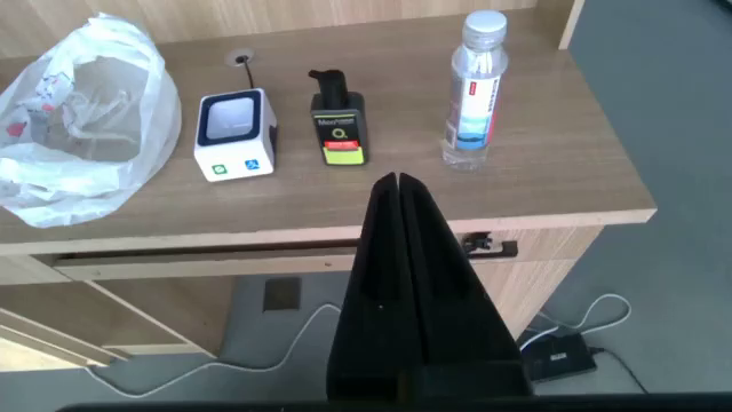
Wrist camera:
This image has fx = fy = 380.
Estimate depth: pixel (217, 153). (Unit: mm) The camera is 494 mm from pixel (217, 153).
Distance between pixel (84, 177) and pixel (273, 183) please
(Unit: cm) Best guess: 23 cm.
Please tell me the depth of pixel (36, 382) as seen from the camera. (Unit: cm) Pixel (36, 382) sits about 103 cm away.
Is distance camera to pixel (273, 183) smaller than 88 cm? Yes.
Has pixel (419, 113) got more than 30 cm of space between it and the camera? Yes.
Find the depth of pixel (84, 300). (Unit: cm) The camera is 98 cm from pixel (84, 300).
